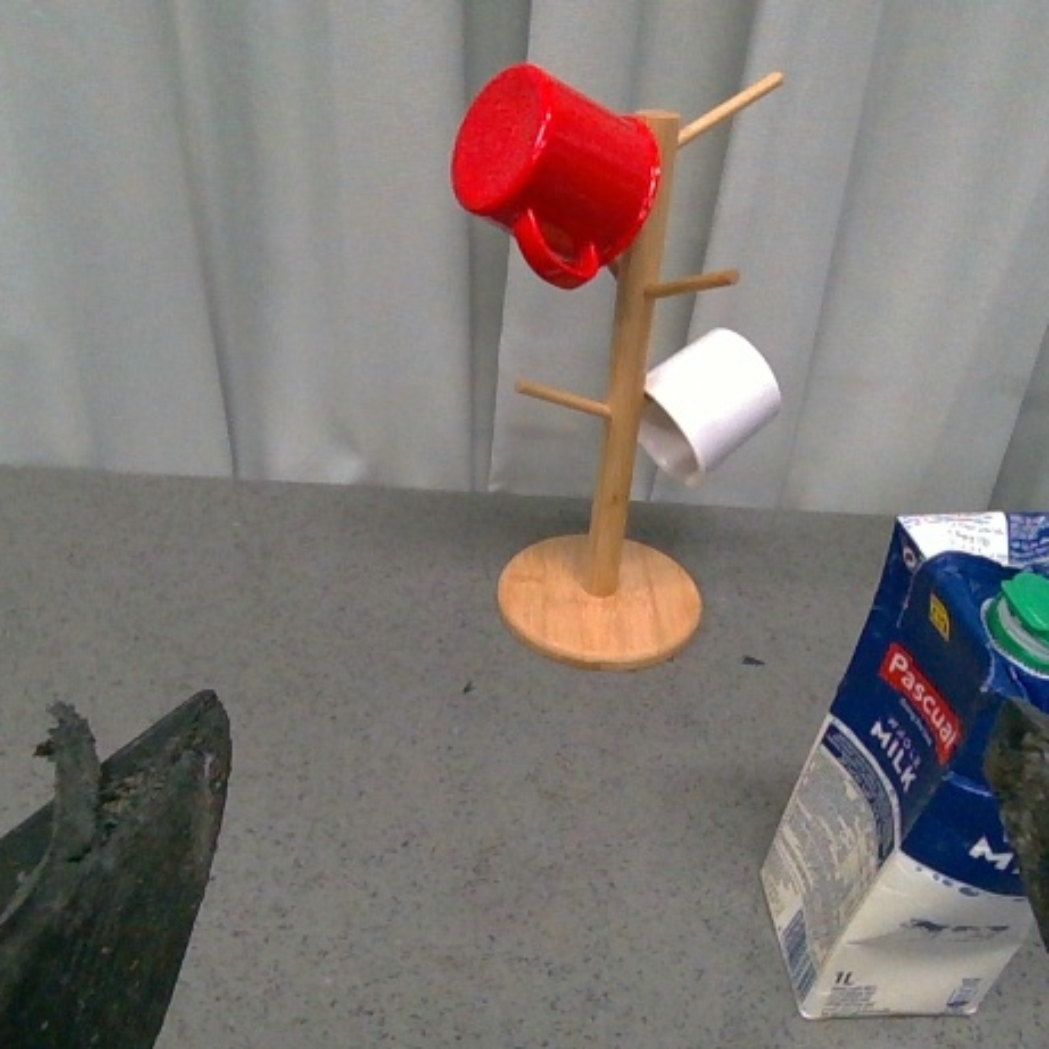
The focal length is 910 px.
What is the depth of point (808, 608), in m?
0.595
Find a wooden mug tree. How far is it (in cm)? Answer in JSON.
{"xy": [606, 570], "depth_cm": 56.1}
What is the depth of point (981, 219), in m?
0.579
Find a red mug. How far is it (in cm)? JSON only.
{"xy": [551, 160], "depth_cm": 37.4}
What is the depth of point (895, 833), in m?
0.307
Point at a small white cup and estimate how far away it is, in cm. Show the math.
Location: (711, 401)
Edge pixels: (669, 358), (736, 447)
Size in the image = √((736 - 669)² + (447 - 358)²) = 111 px
True size ≈ 6.3 cm
Distance from the camera = focal length · true size / size in the image = 910 · 6.3 / 111 = 51.6 cm
